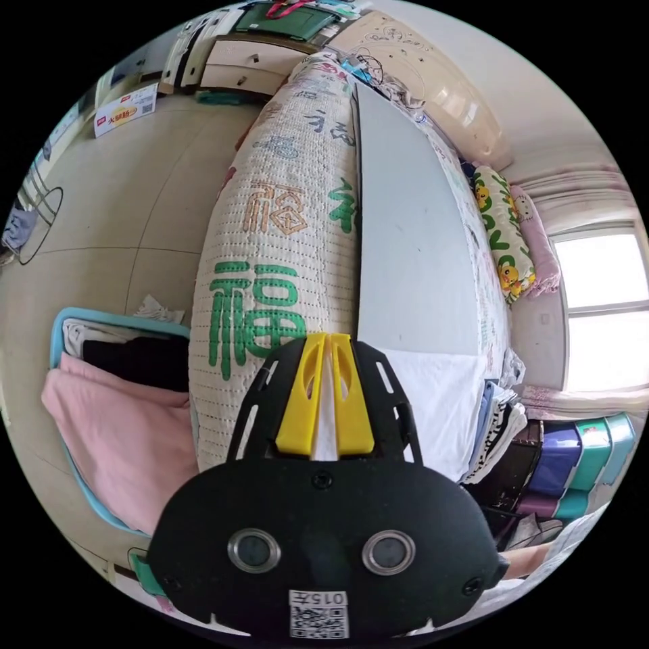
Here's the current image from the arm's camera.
How much extra distance from the camera does the spot at (473, 453) have compared with the spot at (276, 206), in cm?
Approx. 35.5 centimetres.
How much extra distance from the camera does the spot at (494, 334) have compared with the spot at (251, 253), in cm?
Approx. 64.2 centimetres.
How much extra distance from the camera does the spot at (188, 279) have compared with the spot at (325, 272), in cm?
Approx. 38.9 centimetres.
From where this photo was taken, how far away is the spot at (441, 212), in cm?
Approx. 53.5 centimetres.
